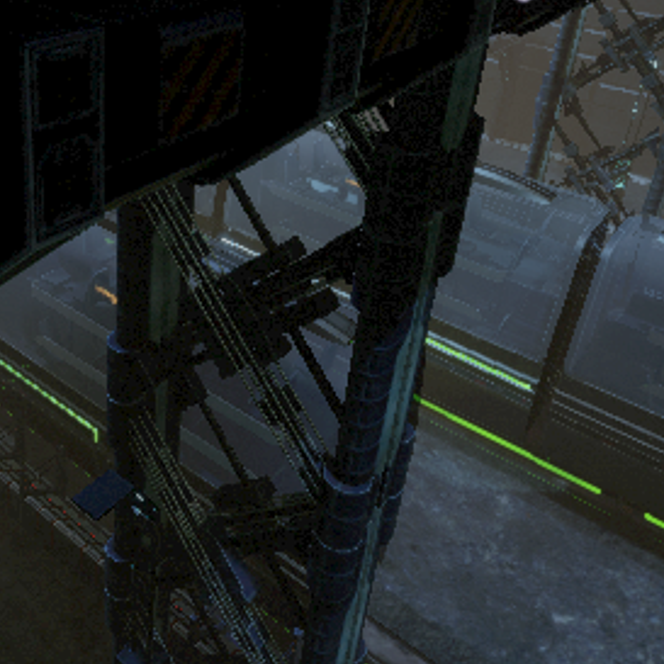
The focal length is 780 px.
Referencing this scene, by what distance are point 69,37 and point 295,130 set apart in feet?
4.39

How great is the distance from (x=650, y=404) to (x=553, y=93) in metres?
6.74

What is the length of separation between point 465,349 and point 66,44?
1624cm

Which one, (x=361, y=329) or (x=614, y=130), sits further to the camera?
(x=614, y=130)

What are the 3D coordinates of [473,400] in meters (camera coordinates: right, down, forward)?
(2.79, 1.21, 18.14)

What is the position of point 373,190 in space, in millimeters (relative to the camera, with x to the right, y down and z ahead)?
(255, -997, 5386)

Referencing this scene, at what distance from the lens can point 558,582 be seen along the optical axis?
1693 cm

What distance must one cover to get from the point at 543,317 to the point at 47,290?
1116cm

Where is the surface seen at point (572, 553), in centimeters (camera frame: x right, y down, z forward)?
(439, 398, 1756)

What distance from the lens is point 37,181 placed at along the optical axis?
1710 millimetres

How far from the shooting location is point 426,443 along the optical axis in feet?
63.3

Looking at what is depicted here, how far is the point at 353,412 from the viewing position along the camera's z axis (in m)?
6.52

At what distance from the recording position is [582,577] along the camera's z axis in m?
17.1

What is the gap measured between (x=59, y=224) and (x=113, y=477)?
6.45 meters

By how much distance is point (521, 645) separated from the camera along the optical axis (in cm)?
1568

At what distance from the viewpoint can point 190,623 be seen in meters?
12.0

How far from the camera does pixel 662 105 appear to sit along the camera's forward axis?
1714cm

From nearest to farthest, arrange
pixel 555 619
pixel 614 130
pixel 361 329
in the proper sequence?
1. pixel 361 329
2. pixel 555 619
3. pixel 614 130

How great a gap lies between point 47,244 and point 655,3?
3128cm

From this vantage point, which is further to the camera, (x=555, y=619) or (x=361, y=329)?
(x=555, y=619)

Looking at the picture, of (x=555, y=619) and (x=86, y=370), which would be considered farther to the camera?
(x=555, y=619)

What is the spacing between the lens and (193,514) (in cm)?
854

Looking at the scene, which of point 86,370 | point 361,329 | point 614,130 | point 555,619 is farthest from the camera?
point 614,130
